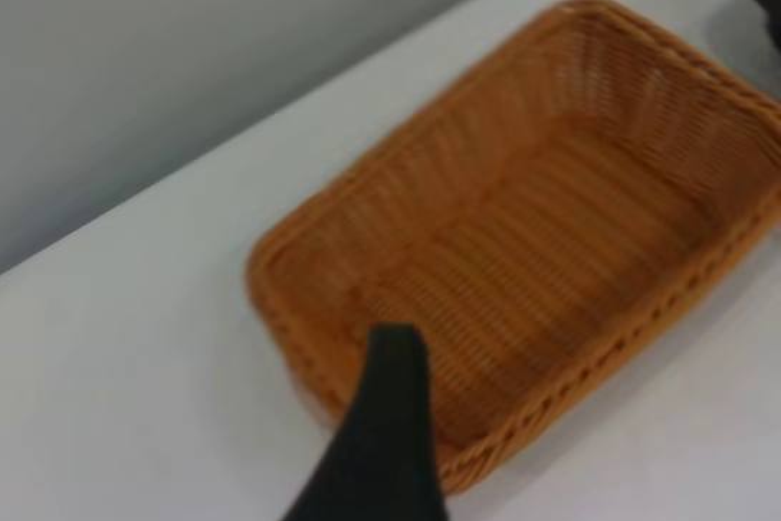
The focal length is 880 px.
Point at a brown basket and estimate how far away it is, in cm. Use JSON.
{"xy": [548, 215], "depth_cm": 62.5}
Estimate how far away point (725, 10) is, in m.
0.645
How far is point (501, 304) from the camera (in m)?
0.607
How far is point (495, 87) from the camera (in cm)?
61.5
